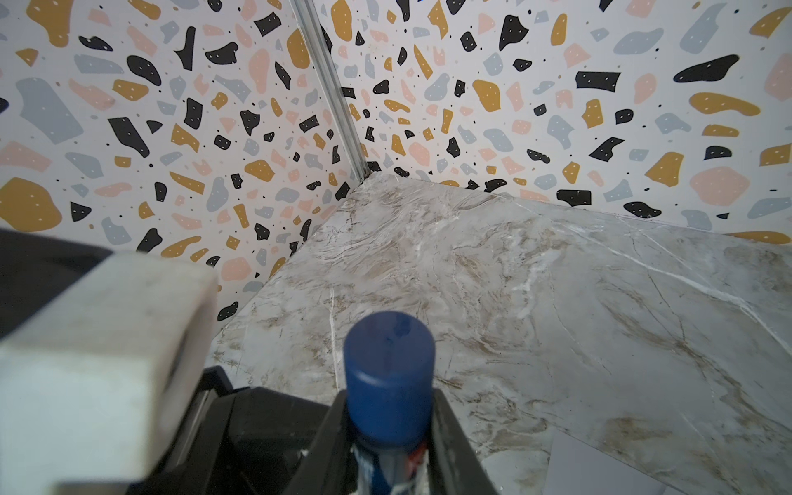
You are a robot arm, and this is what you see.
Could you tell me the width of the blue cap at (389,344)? Around 2.1 cm.
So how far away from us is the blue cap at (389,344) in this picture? Around 7.3 cm.
